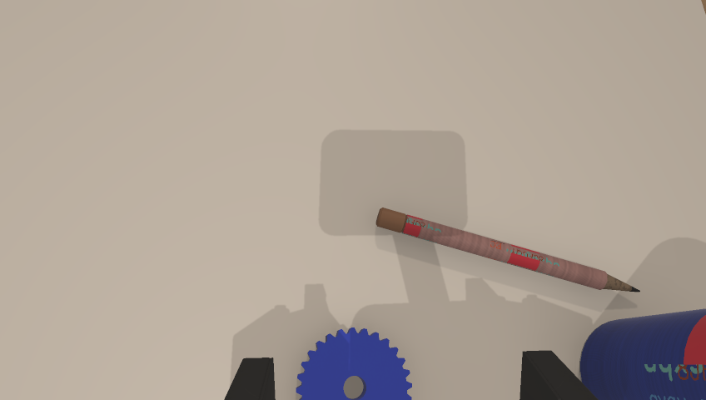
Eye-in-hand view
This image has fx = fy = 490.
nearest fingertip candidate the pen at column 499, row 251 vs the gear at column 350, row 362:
The gear.
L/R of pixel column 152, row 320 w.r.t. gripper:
Left.
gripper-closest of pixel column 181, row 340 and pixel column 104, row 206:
Pixel column 181, row 340.
